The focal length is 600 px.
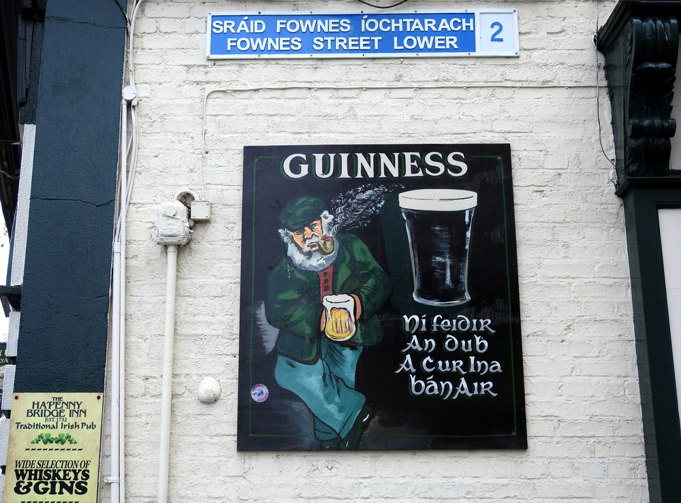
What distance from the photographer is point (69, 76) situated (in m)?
3.45

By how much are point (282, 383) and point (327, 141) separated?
1.38m

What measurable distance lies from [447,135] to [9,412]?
2852mm

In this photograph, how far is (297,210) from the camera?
3336 mm

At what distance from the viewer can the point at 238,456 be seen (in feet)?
10.1

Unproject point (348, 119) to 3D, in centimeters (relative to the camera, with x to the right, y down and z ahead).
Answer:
(5, -77, 346)

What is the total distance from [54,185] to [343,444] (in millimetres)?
2120

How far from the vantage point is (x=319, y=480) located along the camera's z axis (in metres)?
3.07

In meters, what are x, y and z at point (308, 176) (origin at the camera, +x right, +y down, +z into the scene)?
(-0.18, -0.42, 3.38)

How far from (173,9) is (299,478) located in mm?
2789

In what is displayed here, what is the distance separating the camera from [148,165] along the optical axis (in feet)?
11.2

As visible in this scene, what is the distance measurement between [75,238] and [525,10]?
2.92 meters

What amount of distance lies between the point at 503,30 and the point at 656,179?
48.2 inches

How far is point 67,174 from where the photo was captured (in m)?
3.33

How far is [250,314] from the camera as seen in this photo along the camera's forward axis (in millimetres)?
3213

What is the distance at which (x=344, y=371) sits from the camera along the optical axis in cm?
314

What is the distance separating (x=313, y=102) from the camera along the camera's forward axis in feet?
11.4

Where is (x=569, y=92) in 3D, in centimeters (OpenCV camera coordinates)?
(133, -93, 347)
